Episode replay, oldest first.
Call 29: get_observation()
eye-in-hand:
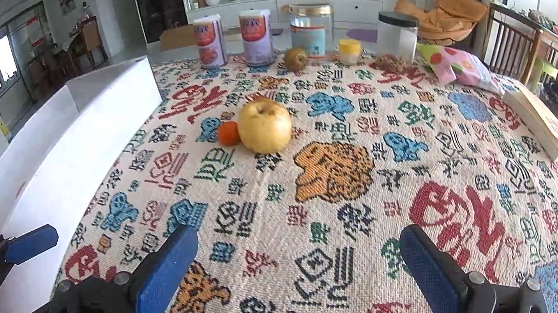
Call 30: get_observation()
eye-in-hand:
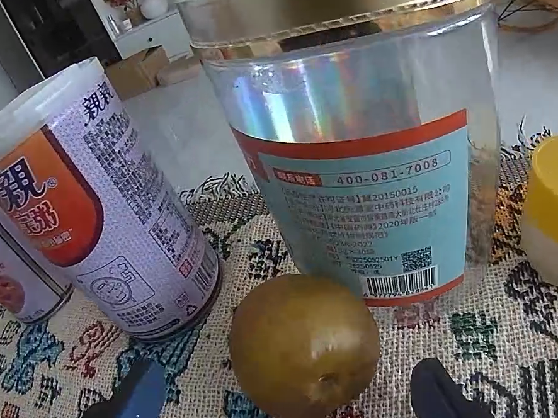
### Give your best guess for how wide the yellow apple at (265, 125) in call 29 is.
About 2.4 inches.

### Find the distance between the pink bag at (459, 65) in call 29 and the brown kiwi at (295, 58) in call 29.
About 13.1 inches, straight-line.

